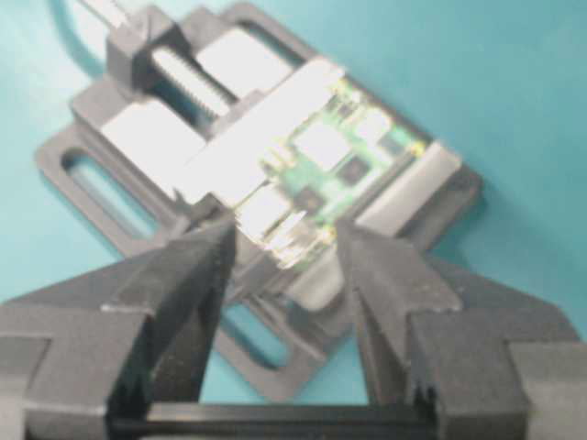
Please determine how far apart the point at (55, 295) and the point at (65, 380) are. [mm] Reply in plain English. The Euclidean distance from the point at (55, 295) to the point at (65, 380) measures 22 millimeters.
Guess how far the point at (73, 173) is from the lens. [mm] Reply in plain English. The point at (73, 173) appears at a camera distance of 290 millimeters.
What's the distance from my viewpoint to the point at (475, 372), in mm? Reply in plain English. The depth of the point at (475, 372) is 74 millimeters.
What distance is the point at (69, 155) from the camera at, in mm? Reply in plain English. The point at (69, 155) is at a depth of 287 millimeters.
